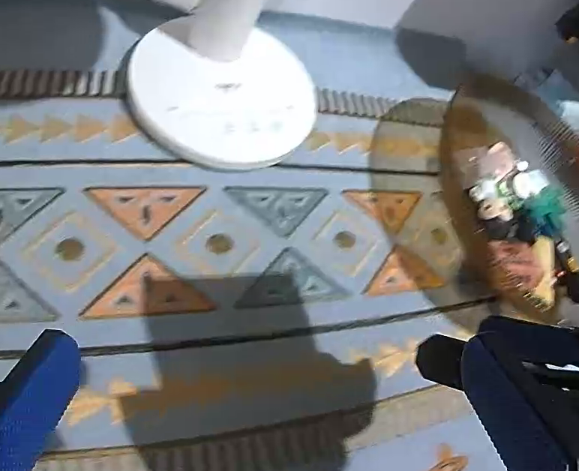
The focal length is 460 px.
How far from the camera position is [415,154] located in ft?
1.416

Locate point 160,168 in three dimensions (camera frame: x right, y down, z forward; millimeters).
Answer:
(-92, -47, 318)

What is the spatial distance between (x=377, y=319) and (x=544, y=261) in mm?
175

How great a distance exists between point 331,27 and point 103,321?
365mm

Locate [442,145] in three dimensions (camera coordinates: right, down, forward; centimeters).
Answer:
(12.7, -7.2, 35.9)

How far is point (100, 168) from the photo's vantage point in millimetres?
299

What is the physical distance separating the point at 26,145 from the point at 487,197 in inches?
15.41

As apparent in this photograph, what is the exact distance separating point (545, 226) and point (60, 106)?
0.478 m

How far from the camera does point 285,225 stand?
13.39 inches

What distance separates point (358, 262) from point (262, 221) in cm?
8.1

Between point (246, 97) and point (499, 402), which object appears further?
point (246, 97)

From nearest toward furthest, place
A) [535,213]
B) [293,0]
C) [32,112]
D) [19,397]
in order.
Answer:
[19,397] → [32,112] → [293,0] → [535,213]

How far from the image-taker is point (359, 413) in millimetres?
301

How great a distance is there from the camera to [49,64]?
31.3cm

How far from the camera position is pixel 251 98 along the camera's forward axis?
357 millimetres

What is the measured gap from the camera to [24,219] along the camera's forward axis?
26.2 centimetres

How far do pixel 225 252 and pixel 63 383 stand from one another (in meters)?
0.215

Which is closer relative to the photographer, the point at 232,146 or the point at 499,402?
the point at 499,402

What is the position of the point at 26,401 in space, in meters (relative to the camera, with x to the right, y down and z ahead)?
(-0.054, 0.036, 0.080)

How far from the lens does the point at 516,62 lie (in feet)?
1.817

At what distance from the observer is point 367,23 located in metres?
0.457

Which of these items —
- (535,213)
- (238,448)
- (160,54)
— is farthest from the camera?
(535,213)

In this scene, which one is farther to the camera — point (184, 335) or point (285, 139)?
point (285, 139)
